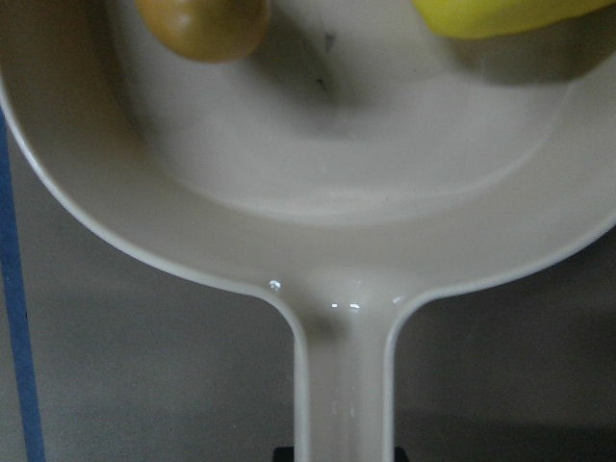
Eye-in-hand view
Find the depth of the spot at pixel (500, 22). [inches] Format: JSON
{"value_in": 5.4}
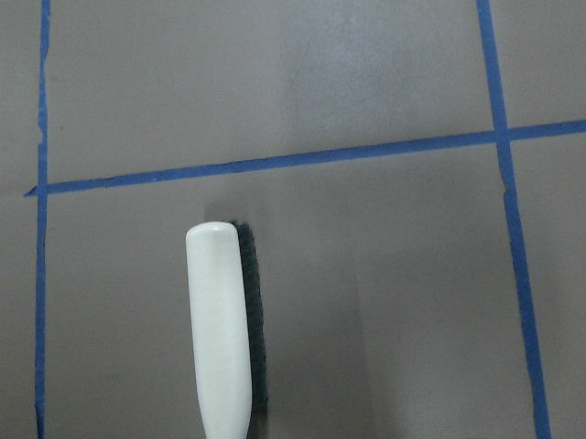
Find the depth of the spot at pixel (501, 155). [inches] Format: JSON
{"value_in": 12.9}
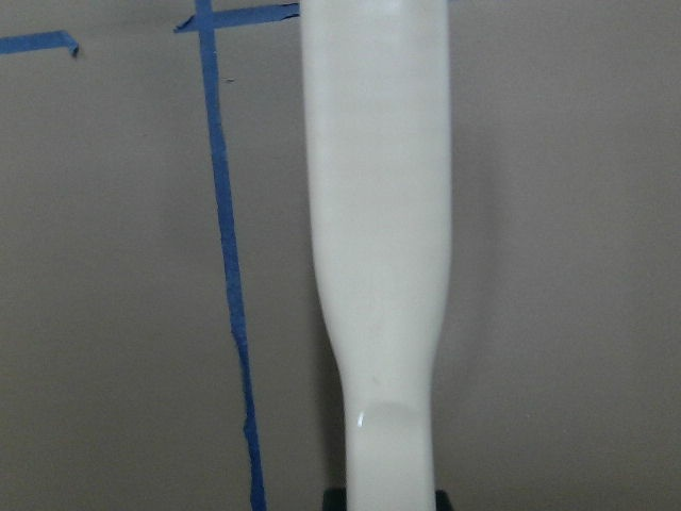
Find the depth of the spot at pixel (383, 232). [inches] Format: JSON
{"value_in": 5.3}
